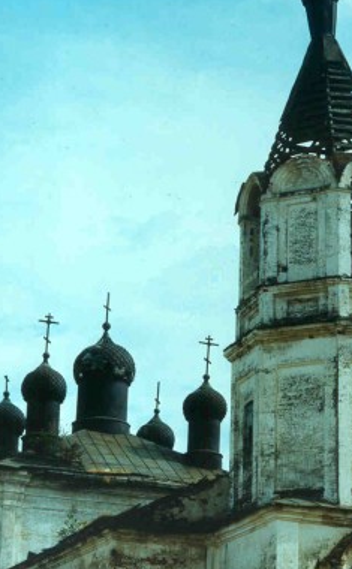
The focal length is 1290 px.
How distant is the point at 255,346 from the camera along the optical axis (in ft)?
82.6

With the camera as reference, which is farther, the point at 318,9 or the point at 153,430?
the point at 153,430

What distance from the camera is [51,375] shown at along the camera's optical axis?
3954cm

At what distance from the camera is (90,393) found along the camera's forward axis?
39406 millimetres

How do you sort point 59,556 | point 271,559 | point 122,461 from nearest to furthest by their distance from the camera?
point 271,559
point 59,556
point 122,461

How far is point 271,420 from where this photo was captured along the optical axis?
961 inches

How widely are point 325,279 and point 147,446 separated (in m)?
14.9

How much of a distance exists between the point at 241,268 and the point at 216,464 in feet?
43.0

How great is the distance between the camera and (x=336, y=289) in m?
24.6

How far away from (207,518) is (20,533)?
10.1 metres

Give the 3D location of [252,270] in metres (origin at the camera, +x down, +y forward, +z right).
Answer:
(-0.30, 26.94, 1.59)

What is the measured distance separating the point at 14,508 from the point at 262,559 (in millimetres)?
13352

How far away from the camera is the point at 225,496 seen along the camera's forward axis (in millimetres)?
26837

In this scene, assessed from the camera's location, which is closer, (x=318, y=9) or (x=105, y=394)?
(x=318, y=9)

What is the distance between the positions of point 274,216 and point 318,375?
11.4ft

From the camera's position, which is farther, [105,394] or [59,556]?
[105,394]

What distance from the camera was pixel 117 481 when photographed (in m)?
35.2

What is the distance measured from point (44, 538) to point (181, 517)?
10.0 metres

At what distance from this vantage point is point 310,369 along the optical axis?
24.4 meters

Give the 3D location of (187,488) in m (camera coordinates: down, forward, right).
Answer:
(4.19, 26.33, 0.25)

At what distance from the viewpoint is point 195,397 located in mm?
40287

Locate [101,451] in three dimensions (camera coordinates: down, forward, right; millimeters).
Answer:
(4788, 36865, -2148)

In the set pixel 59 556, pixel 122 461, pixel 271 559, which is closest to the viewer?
pixel 271 559
